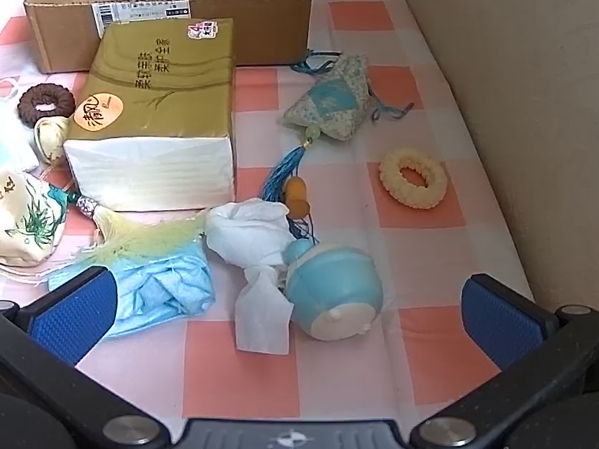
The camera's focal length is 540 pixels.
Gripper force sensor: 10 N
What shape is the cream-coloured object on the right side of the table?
It is shaped like a ring with a hole in the middle.
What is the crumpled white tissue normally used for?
Wiping or cleaning things up
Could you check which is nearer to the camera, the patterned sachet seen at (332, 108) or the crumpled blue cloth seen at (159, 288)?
The crumpled blue cloth
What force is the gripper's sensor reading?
The gripper's force sensor reads 10 N.
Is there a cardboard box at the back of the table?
Yes, there is a brown cardboard box at the back.
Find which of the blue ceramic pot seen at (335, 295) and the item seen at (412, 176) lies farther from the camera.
The item seen at (412, 176)
